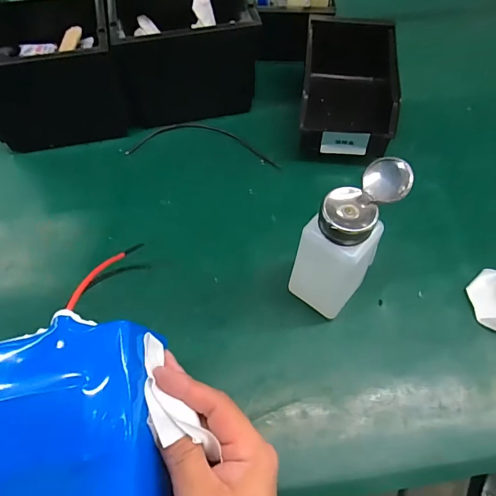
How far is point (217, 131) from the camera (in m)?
0.481
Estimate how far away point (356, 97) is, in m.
0.440
